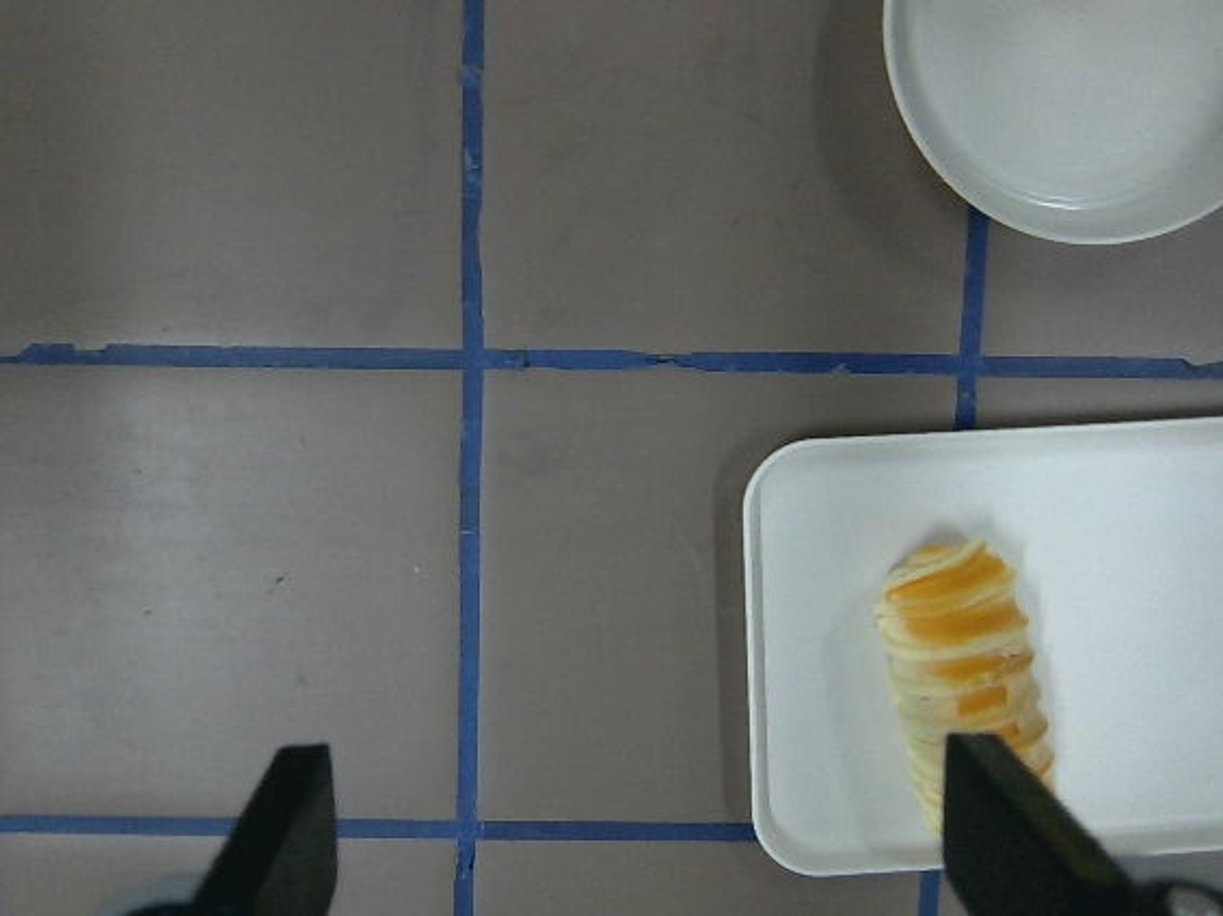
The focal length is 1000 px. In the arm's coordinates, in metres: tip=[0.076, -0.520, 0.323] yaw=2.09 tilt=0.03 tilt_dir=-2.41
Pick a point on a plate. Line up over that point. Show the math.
Plate: at (1118, 521)
Where the gripper would land: (589, 474)
Gap right in the image ≈ 0.258 m
Gap up in the image ≈ -0.028 m
Image right, in the arm's axes = (cos(yaw), sin(yaw)) = (cos(2.09), sin(2.09)) = (-0.496, 0.868)
Image up, in the arm's axes = (-sin(yaw), cos(yaw)) = (-0.868, -0.496)
Move = gap right · image right + gap up · image up = 0.258 · (-0.496, 0.868) + (-0.028) · (-0.868, -0.496) = (-0.104, 0.238) m
Goal = tip + move = (0.076, -0.520) + (-0.104, 0.238) = (-0.028, -0.282) m
Distance to move = √((-0.104)² + 0.238²) = 0.260 m
Lined up before moving (within 0.02 m)? 0.260 ≥ 0.02, so no
